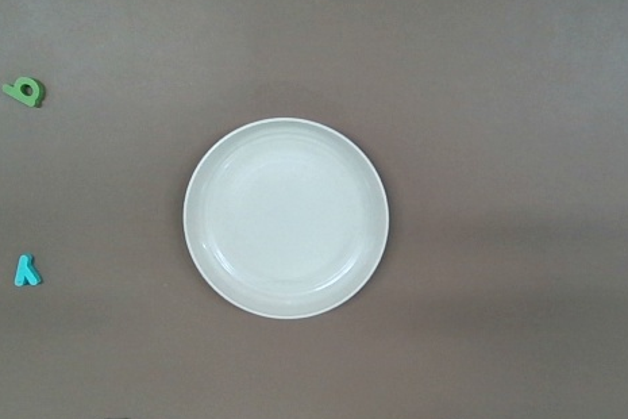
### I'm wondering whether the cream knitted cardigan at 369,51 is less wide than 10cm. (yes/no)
not in the image

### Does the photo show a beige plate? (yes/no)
yes

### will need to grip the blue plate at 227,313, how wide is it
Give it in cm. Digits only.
blue plate not found

